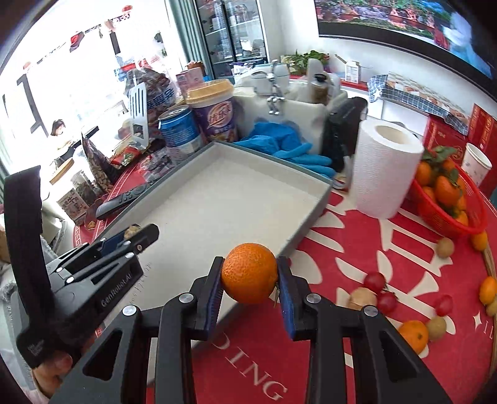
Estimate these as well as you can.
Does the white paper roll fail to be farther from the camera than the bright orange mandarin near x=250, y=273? no
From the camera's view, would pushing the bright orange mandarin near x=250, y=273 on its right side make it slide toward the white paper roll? no
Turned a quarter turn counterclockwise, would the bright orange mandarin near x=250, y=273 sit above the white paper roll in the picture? no
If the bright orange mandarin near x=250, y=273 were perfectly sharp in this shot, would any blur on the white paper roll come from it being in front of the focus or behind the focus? behind the focus
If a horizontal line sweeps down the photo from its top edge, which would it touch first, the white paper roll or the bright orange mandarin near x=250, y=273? the white paper roll
